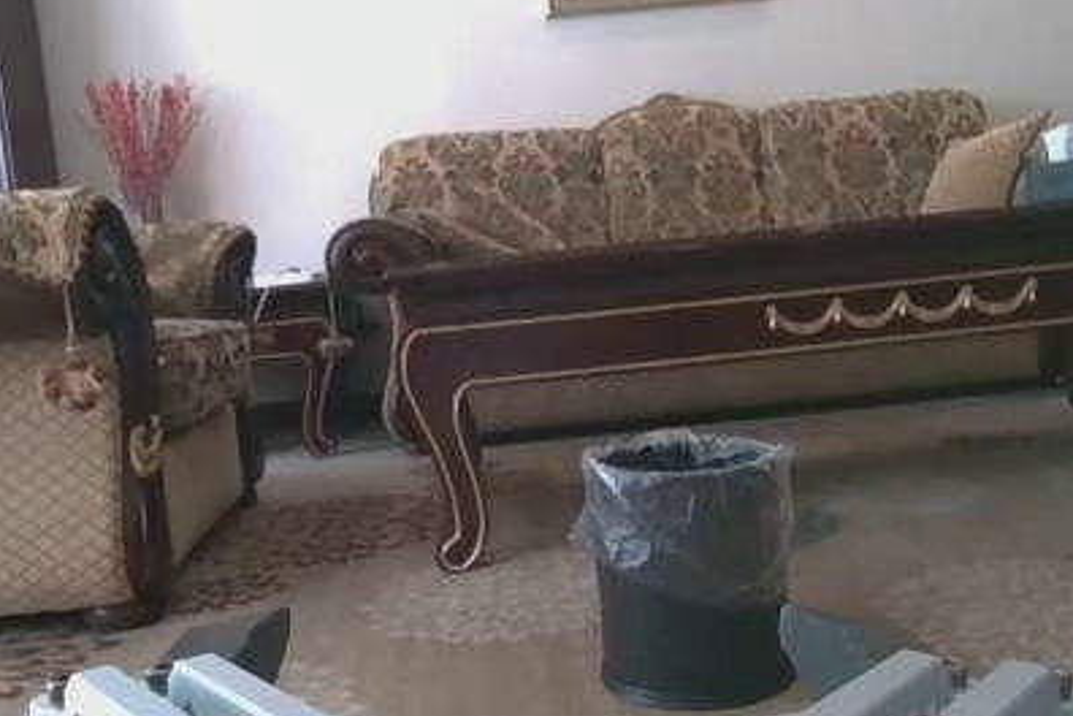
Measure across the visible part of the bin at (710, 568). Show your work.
True size ≈ 21.2 cm
Edges: (595, 570), (790, 568)
Size in the image = √((790 - 595)² + (570 - 568)²) = 195 px
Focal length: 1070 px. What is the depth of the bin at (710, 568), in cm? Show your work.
Depth = focal length × true size / size in the image = 1070 × 21.2 / 195 = 116.3 cm
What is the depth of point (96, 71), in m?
3.730
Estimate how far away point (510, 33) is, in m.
3.748
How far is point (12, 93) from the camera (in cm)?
343.0
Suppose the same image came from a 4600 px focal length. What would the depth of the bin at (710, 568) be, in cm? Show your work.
Depth = focal length × true size / size in the image = 4600 × 21.2 / 195 = 500.1 cm
